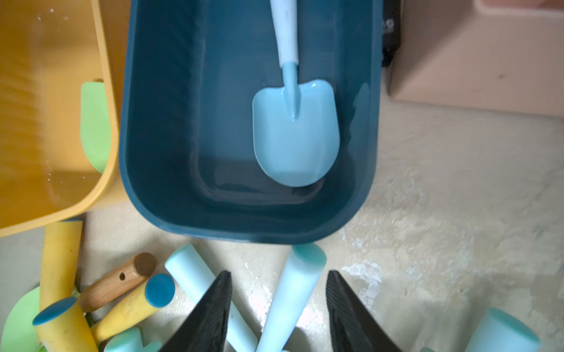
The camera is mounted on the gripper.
If this photo were flipped vertically, which side of the wooden handle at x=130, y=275 would the light blue shovel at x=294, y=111 appear on, right or left?
right
If the wooden handle is dragged toward the light blue shovel, which side of the wooden handle trails, right or left?
left
